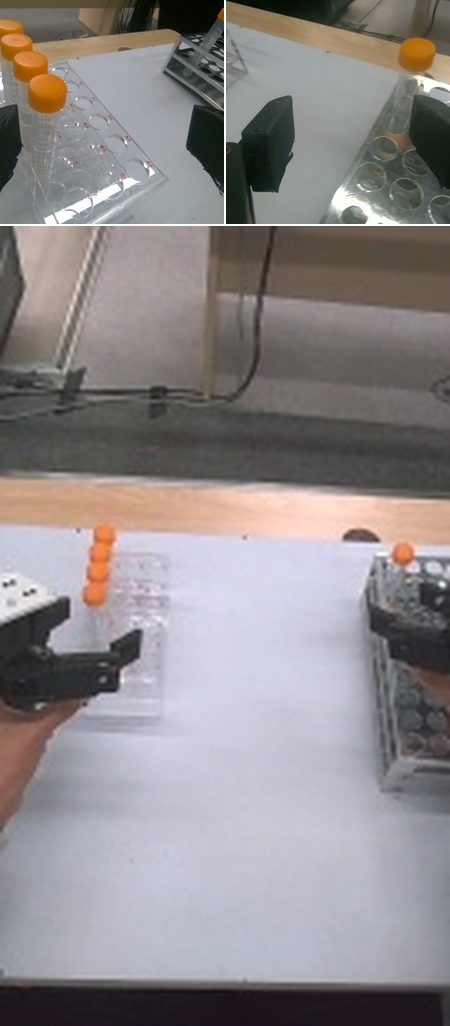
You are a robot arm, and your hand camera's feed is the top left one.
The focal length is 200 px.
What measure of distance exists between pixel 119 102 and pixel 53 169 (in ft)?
0.62

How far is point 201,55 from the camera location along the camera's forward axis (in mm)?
340

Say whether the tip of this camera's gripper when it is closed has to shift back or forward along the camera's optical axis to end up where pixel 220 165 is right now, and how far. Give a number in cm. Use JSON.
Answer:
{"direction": "back", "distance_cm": 2.5}

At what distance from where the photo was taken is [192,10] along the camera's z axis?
1.25 meters

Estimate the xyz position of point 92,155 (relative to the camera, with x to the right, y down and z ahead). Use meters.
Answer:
(-0.015, 0.031, 0.142)

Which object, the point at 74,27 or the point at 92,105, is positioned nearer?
the point at 92,105

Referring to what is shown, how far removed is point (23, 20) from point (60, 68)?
206.9 centimetres

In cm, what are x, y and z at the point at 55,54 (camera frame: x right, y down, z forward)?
(-11.2, -11.3, 38.7)

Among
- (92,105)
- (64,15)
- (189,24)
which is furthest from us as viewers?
(64,15)

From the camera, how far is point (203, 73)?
13.34 inches

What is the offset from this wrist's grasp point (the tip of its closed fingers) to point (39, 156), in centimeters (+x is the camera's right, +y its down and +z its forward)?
(-4.2, 2.3, 1.6)

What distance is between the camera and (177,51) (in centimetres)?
37.6

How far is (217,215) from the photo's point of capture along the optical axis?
220mm

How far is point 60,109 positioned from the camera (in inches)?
4.19

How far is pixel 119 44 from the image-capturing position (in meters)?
0.49

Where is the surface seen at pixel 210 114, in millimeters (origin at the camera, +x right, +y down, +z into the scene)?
(41, 1, 92)

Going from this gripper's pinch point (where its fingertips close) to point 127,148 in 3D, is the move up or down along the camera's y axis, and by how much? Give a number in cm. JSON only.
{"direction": "down", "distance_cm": 2.1}

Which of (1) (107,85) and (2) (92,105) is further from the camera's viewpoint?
(1) (107,85)

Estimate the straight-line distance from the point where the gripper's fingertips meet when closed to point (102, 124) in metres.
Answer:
0.05

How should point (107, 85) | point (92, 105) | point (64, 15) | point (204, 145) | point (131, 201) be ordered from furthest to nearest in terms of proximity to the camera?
point (64, 15), point (107, 85), point (92, 105), point (131, 201), point (204, 145)

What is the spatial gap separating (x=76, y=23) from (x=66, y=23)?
11.8 cm

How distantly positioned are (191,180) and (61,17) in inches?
91.46

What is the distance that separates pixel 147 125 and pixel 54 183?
7.31 inches

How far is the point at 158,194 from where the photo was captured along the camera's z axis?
215 millimetres

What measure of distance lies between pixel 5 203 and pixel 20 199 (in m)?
0.01

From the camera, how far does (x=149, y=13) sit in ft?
4.76

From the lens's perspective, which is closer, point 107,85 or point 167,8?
point 107,85
